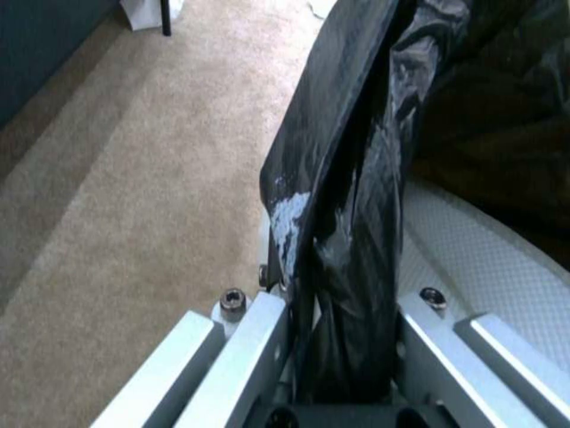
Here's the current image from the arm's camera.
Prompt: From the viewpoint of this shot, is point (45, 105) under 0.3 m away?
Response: nope

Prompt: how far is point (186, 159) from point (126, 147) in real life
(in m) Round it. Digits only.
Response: 0.13

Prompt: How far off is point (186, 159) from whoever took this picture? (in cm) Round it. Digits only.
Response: 63

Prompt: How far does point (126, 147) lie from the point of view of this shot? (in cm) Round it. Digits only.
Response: 62

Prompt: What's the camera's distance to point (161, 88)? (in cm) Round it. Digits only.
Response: 74

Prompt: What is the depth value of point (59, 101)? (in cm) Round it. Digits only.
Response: 65

